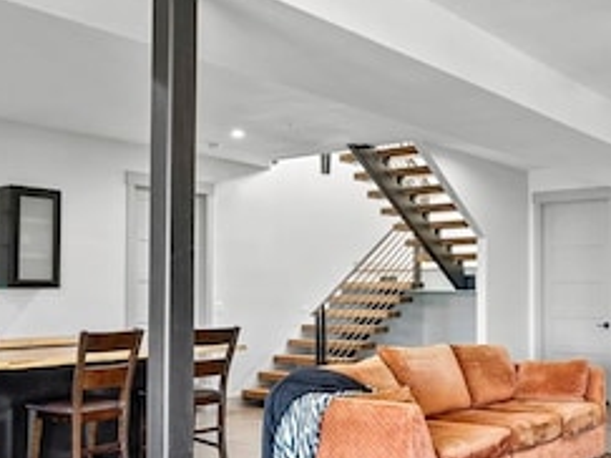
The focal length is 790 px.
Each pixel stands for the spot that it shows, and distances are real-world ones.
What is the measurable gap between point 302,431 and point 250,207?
500cm

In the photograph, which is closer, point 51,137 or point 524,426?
point 524,426

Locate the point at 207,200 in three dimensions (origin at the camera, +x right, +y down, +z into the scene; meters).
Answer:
(-0.96, -0.27, 8.69)

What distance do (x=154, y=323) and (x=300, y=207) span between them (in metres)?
6.59

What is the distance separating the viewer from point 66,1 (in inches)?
141

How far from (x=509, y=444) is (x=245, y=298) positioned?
4.90 metres

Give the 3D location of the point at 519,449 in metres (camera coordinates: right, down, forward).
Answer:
(1.25, 1.29, 4.41)

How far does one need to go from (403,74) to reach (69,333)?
4.44m

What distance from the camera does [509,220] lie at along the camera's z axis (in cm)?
847

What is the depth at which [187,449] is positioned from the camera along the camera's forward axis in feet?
9.58

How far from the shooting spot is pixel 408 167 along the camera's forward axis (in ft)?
28.3

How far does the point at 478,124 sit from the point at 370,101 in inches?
37.9

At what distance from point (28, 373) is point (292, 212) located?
4.64 metres

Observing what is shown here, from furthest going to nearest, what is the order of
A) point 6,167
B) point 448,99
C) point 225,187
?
point 225,187 → point 6,167 → point 448,99

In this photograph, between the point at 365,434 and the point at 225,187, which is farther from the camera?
the point at 225,187

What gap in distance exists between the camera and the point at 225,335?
5.54 m

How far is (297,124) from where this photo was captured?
705 cm

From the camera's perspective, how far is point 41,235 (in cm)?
731

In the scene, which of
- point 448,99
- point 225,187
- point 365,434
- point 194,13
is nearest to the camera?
point 194,13

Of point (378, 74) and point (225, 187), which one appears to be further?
point (225, 187)

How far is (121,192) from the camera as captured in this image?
7949 mm

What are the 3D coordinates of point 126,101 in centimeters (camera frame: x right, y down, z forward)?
(-129, -93, 650)

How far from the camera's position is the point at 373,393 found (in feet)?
14.2
